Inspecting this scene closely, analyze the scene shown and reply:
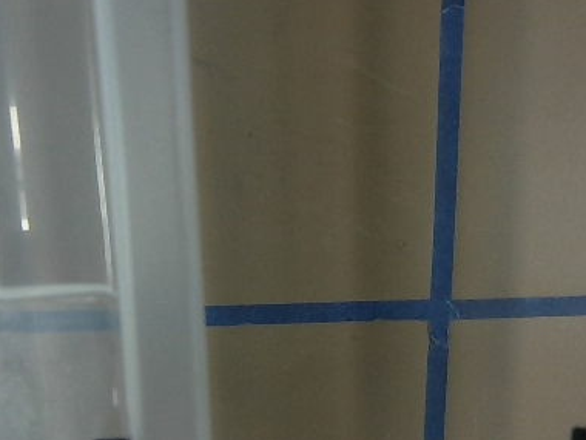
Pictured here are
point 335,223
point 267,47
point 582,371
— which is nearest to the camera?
point 267,47

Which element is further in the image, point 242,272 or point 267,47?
point 242,272

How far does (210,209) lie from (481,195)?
0.395ft

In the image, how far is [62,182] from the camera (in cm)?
30.5

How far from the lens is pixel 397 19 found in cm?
29.6

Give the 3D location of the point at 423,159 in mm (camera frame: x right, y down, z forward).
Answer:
(57, -26, 313)

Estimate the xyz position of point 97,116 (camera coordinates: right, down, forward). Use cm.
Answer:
(-8.2, -4.3, 29.8)

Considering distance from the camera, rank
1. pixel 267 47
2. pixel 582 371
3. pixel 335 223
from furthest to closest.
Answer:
pixel 582 371, pixel 335 223, pixel 267 47

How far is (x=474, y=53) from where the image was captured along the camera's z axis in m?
0.302

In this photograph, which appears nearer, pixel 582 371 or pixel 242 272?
pixel 242 272

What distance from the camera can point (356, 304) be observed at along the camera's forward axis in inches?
12.98

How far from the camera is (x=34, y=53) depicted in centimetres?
29.0

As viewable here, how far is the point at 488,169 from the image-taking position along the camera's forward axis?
12.46 inches

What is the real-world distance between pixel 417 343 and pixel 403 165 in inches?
3.35

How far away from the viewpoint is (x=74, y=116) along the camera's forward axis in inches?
11.72

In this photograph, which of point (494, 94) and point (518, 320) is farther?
point (518, 320)

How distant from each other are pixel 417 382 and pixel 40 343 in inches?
6.84

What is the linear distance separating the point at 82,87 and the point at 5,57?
3.2 centimetres

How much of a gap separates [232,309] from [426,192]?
0.102m

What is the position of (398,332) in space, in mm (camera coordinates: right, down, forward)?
(49, 52, 335)

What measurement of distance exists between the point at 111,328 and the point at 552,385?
0.210m

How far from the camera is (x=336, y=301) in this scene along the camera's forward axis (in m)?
0.329

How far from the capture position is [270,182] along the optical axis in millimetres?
312
